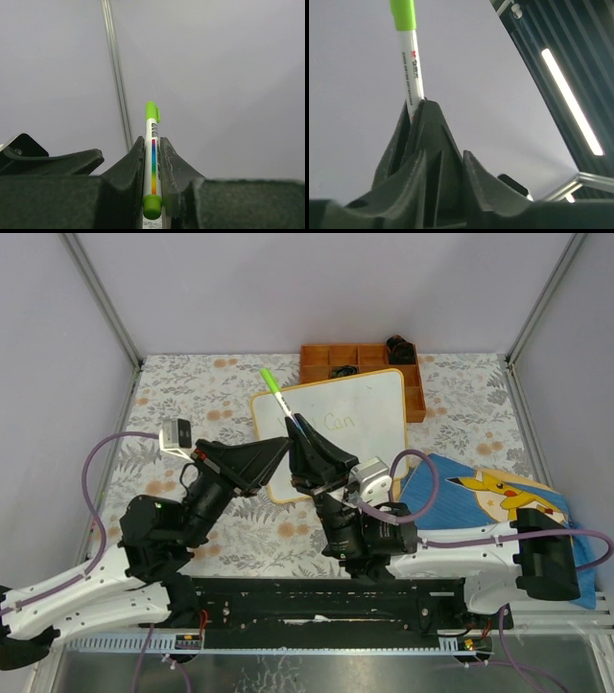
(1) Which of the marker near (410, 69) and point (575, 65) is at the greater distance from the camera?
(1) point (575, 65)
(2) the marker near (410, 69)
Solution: (1) point (575, 65)
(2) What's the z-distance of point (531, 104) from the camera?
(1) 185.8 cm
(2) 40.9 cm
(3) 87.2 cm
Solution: (3) 87.2 cm
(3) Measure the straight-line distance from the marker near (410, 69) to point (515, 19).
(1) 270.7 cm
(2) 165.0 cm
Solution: (1) 270.7 cm
